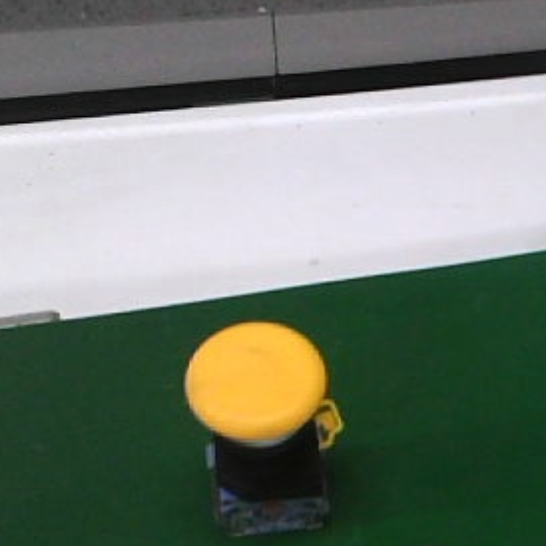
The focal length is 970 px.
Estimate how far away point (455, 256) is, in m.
0.48
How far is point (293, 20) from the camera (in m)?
0.49
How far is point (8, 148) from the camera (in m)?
0.49
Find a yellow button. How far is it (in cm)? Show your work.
Pixel: (254, 377)
Endpoints: (186, 382), (325, 382)
Size in the image = 325 - 186 = 139 px
Real size ~ 3.8 cm
Distance = focal length * real size / size in the image = 970 * 3.8 / 139 = 26.5 cm
